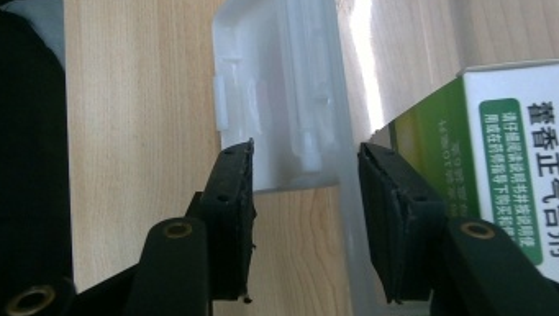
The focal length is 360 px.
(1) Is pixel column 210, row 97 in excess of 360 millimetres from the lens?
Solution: No
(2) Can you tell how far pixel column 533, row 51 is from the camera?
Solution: 175 millimetres
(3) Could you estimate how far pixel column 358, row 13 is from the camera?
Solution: 182 millimetres
